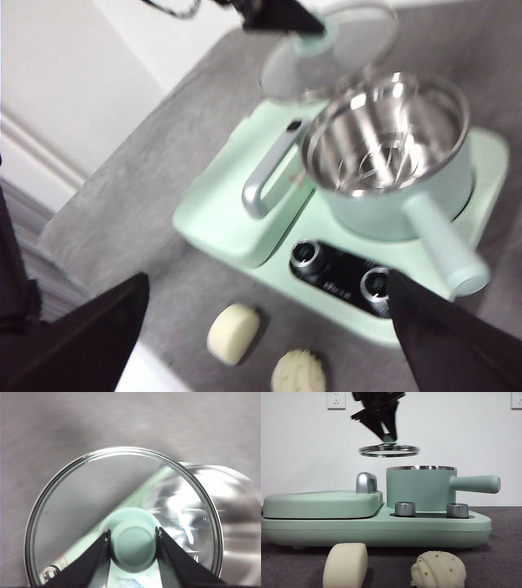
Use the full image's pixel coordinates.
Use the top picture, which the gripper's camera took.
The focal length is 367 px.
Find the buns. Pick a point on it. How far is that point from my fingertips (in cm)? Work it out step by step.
Where the fingertips would meet: at (270, 283), depth: about 12.3 cm
Buns: at (233, 331), depth: about 41.0 cm
Ahead = object depth - fingertip depth = 41.0 - 12.3 = 28.7 cm
Right of the fingertips: about -3.9 cm
Down from the fingertips: about 12.3 cm
Distance = sqrt(ahead^2 + right^2 + down^2) = sqrt(28.7^2 + (-3.9)^2 + 12.3^2) = 31.5 cm
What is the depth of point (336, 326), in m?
0.40
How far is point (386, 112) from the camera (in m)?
0.38
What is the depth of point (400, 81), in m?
0.36
